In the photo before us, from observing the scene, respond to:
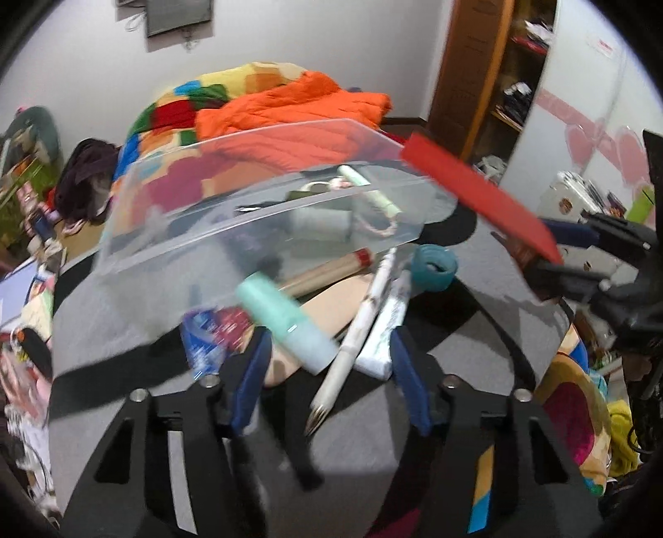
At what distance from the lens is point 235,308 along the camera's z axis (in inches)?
6.56

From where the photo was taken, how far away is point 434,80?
1.792 metres

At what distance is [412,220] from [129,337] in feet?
0.831

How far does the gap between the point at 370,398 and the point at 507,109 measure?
1645 millimetres

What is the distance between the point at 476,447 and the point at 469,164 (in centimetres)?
170.1

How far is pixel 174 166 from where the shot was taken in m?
0.210

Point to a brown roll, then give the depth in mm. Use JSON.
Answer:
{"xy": [327, 269], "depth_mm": 187}

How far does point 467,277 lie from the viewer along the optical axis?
0.692 feet

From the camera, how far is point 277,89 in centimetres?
52.6

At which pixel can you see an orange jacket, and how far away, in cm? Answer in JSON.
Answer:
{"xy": [290, 108], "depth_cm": 52.2}

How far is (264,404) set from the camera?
0.130 metres

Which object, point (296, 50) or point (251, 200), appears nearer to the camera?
point (251, 200)

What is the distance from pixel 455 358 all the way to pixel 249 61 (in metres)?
1.826

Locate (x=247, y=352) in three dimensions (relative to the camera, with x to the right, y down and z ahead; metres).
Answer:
(-0.033, 0.033, 0.092)

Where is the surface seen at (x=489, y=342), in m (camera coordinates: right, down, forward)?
(0.122, 0.058, 0.162)

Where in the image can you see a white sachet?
(385, 331)

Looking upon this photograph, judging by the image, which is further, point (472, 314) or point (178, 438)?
point (472, 314)

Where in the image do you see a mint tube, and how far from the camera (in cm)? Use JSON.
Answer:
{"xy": [290, 327], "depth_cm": 14.2}

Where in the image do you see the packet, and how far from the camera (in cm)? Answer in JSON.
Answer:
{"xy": [477, 195], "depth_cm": 11.1}

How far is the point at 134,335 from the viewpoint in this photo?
0.146 metres

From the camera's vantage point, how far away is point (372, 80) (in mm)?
1666

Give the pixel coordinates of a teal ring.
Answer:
[435,267]

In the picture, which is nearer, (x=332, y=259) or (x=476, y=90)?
(x=332, y=259)
